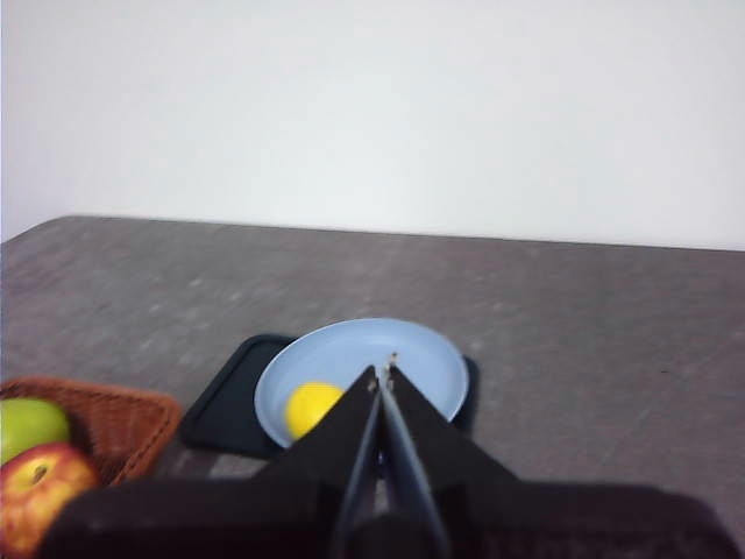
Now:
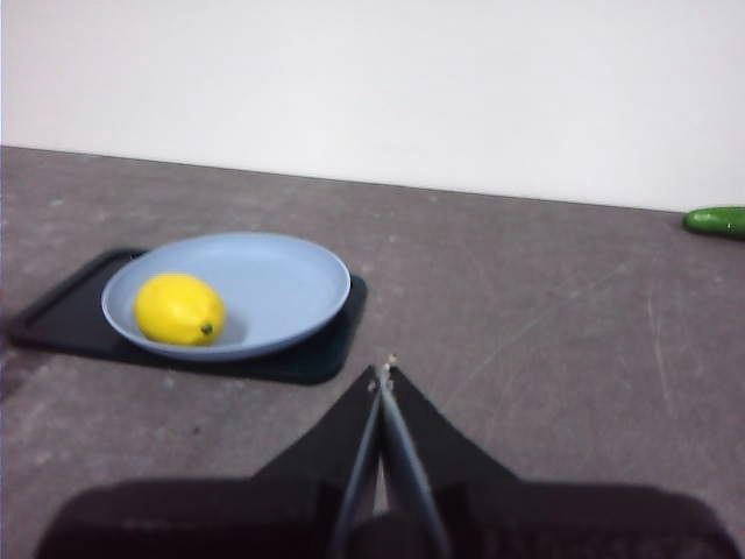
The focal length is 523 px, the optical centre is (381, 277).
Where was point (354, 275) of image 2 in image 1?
[465, 355]
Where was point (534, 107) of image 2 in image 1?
[635, 158]
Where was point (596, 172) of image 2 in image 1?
[705, 218]
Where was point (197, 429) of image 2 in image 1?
hidden
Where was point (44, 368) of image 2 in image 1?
[214, 470]
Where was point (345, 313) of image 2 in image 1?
[464, 407]
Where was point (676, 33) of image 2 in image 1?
out of view
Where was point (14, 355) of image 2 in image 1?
[188, 456]
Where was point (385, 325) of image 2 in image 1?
[502, 415]
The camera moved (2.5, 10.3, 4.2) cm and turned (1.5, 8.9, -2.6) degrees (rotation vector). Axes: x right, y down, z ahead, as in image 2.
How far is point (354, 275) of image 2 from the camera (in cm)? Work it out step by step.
Match in image 1: (465, 355)
Lens distortion: small
Without the rotation = (465, 355) rotated by (-1.5, -8.9, 2.6) degrees = (379, 370)
Disparity in y = 370 − 275 = 95 px
Pixels from centre = 370 − 277 = 93 px
Depth = (focal length × move down − pixels from centre × move ahead) ÷ disparity = (523 × 10.3 − 93 × 4.2) ÷ 95 = (5386.9 − 390.6) ÷ 95 = 4996.3 ÷ 95 = 52.6 cm
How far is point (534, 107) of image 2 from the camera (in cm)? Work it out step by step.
Match in image 1: (635, 158)
Lens distortion: small
Without the rotation = (635, 158) rotated by (-1.5, -8.9, 2.6) degrees = (544, 188)
Disparity in y = 188 − 107 = 81 px
Pixels from centre = 188 − 277 = -89 px
Depth = (focal length × move down − pixels from centre × move ahead) ÷ disparity = (523 × 10.3 − (-89) × 4.2) ÷ 81 = (5386.9 − (-373.8)) ÷ 81 = 5760.7 ÷ 81 = 71.1 cm
